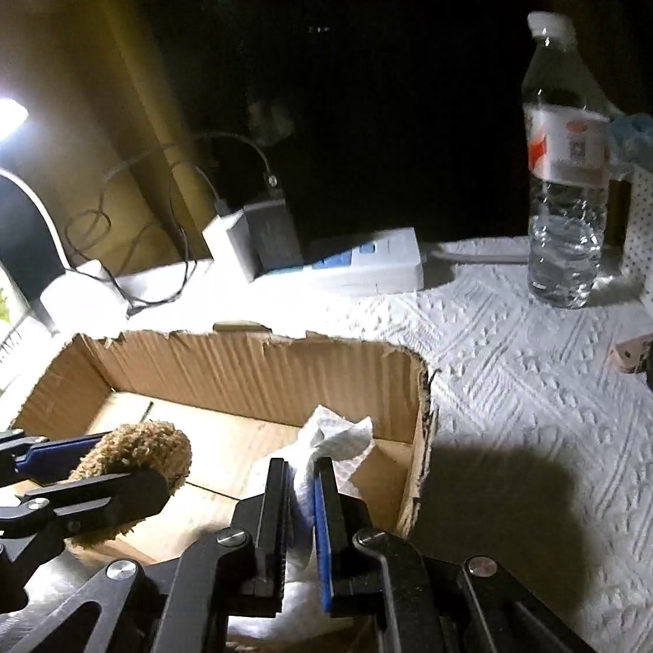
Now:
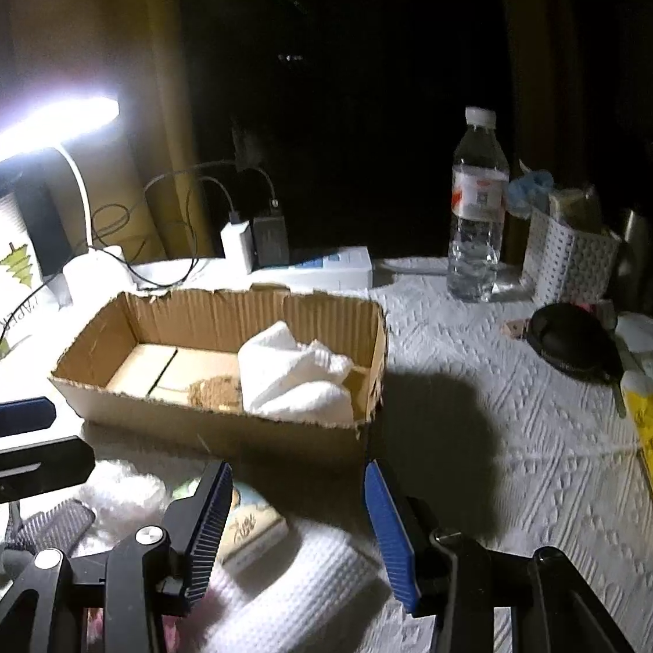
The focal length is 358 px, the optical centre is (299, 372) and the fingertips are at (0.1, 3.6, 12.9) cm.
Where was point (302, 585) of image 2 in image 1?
out of view
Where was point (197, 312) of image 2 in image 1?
[160, 359]
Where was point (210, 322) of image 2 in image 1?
[178, 371]
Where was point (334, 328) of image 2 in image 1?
[349, 385]
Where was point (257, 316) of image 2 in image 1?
[232, 366]
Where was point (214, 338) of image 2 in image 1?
[190, 390]
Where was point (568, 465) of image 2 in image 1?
out of view
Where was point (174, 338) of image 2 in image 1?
[147, 387]
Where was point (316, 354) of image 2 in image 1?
[321, 431]
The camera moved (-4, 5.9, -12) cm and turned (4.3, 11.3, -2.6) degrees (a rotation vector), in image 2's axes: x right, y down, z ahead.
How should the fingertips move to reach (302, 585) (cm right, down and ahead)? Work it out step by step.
Match in image 1: out of view, so can't triangulate
Estimated depth ≈ 18.3 cm
Right of the camera ≈ 0.2 cm
Down from the camera ≈ 12.5 cm
From the fingertips = (right, down, depth) - fingertips = (0.2, 12.5, 18.3) - (0.1, 3.6, 12.9) = (0.1, 8.9, 5.4) cm
Is that point where the fingertips would close? no
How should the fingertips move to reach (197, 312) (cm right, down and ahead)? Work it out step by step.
Match in image 1: (160, 359)
Lens distortion: small
Without the rotation = (160, 359) rotated by (-4.3, -11.3, 2.6) degrees = (71, 377)
Shift in x = 71 - 197 = -126 px
Pixels from centre = 71 - 299 = -228 px
Depth = (focal length * move right - pixels from centre * move ahead) / shift = (358 * (-4) - (-228) * (-12)) / (-126) = (-1432 - 2736) / (-126) = -4168 / (-126) = 33.1 cm
Right of the camera ≈ -9.7 cm
Down from the camera ≈ -5.7 cm
From the fingertips = (right, down, depth) - fingertips = (-9.7, -5.7, 33.1) - (0.1, 3.6, 12.9) = (-9.8, -9.3, 20.2) cm
Is that point where the fingertips would close? no
